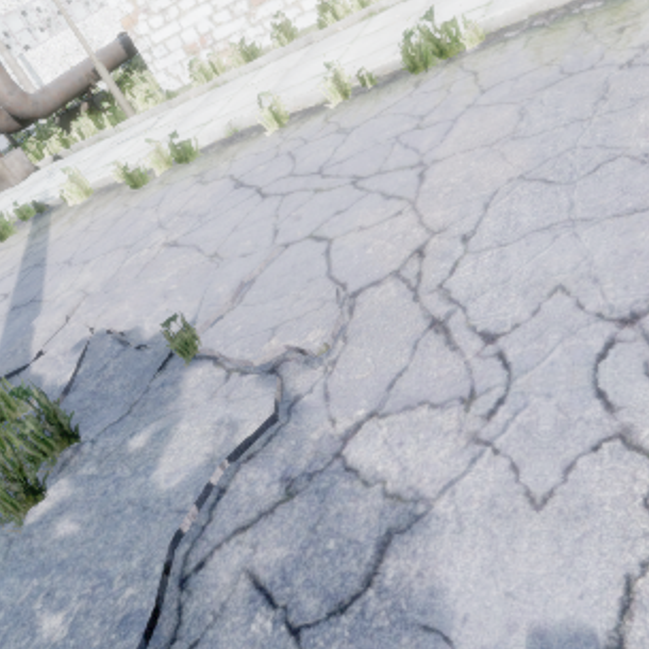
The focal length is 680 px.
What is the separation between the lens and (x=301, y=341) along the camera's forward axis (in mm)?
3423

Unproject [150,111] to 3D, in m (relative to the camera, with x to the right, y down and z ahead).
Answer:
(-3.17, -3.86, 11.63)

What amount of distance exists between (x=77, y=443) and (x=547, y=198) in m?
2.83

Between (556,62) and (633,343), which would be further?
(556,62)

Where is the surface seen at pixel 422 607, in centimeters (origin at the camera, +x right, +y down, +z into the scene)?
(27, 79, 216)

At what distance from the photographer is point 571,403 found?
8.07ft

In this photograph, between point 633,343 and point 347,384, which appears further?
point 347,384

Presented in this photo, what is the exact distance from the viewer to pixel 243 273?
4.44 metres

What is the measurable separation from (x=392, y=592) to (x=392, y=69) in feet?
17.8

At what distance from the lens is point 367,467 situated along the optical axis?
8.79 ft

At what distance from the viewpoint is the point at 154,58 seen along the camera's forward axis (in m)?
12.7

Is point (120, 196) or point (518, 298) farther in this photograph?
point (120, 196)

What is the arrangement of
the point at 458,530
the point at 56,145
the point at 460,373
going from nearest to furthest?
the point at 458,530, the point at 460,373, the point at 56,145

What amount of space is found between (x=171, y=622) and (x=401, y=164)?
3195mm

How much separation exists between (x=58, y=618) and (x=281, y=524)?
93 centimetres

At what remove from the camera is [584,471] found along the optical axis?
2.25 meters

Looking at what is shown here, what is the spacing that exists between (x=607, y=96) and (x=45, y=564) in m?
3.84

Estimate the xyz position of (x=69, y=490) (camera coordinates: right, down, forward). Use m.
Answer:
(-1.29, 0.80, 3.49)

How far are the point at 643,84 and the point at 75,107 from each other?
14.5 m

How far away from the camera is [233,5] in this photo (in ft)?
37.4

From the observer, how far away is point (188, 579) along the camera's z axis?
8.78 ft

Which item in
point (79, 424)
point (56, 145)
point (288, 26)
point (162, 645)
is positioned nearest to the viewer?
point (162, 645)

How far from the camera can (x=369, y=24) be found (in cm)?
890
